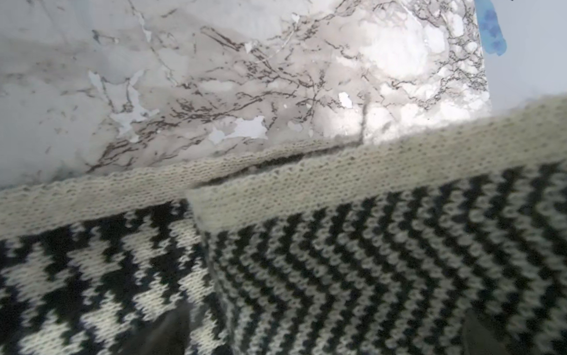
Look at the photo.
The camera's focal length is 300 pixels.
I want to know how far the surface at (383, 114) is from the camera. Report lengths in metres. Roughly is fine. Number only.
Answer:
0.22
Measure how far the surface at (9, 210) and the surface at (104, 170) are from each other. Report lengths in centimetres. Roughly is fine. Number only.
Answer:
3
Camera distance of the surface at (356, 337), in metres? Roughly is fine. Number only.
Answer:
0.11
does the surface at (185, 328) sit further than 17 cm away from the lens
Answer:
no
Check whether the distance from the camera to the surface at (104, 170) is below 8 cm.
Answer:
no
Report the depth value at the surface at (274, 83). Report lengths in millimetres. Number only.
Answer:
175
